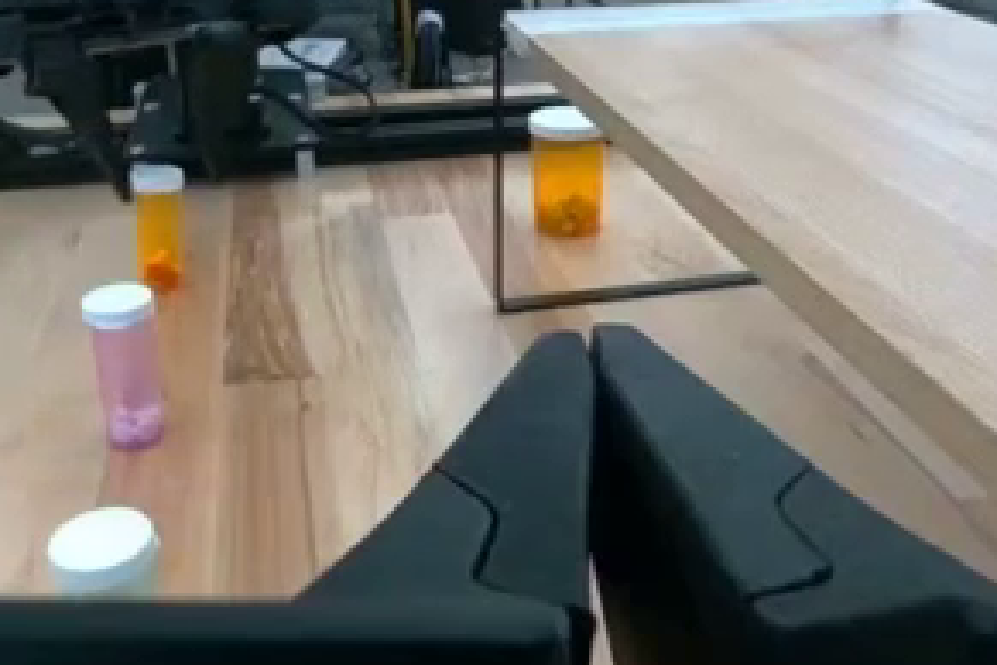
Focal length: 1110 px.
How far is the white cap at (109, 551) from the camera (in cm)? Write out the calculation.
Physical size ≈ 2.6 cm
Edge pixels: (49, 551), (155, 551)
Size in the image = 155 - 49 = 106 px
Distance from the camera = focal length * physical size / size in the image = 1110 * 2.6 / 106 = 27.2 cm
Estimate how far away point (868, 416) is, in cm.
44.3
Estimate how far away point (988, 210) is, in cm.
25.8
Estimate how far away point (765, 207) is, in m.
0.262
